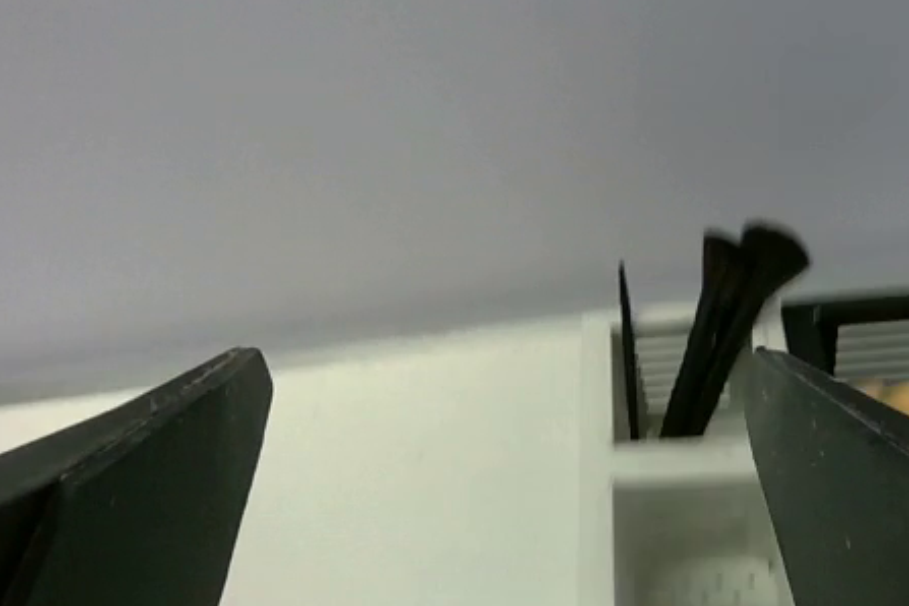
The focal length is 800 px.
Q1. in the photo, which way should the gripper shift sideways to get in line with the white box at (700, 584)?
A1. right

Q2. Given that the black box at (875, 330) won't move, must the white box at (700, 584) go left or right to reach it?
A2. right

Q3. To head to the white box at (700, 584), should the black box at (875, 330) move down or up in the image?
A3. down

